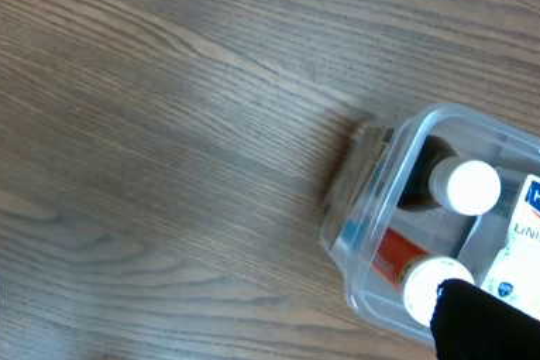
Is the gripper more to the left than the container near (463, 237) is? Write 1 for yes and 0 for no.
1
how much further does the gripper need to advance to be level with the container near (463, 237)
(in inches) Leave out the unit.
8.7
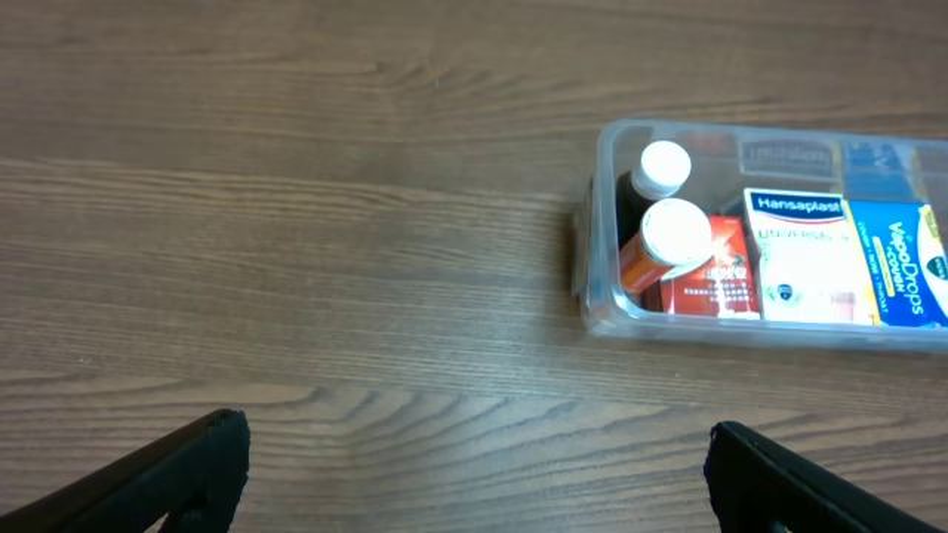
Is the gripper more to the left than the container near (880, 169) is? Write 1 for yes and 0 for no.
1
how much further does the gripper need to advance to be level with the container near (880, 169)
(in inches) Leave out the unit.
10.4
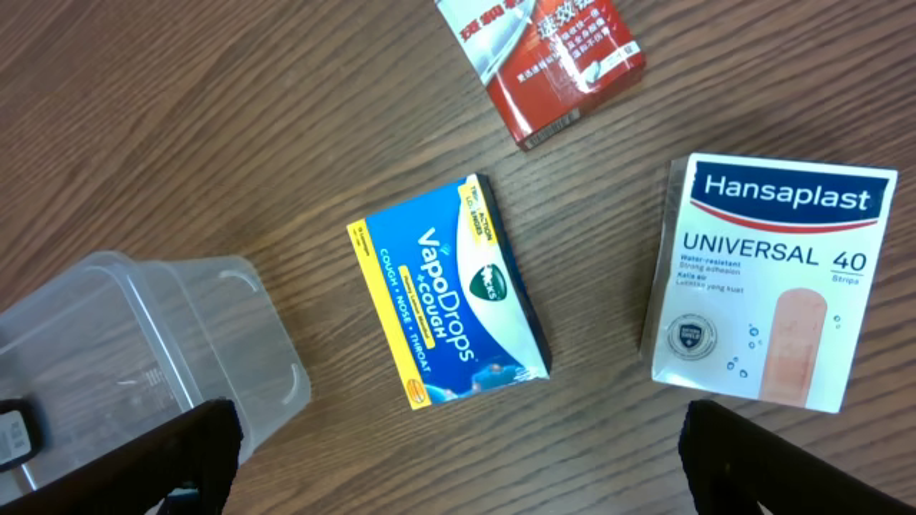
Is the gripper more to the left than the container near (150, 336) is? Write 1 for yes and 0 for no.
0
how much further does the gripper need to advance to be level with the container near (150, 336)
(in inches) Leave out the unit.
4.2
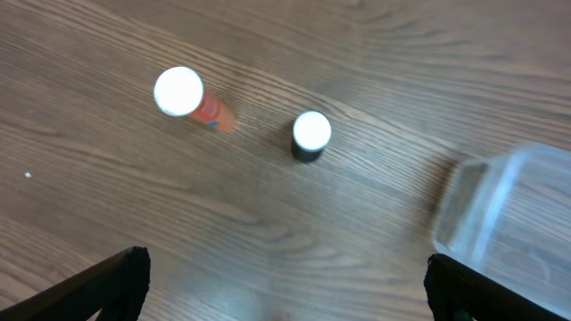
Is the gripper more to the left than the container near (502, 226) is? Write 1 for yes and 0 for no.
1
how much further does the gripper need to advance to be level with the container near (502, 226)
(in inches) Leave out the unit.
7.5
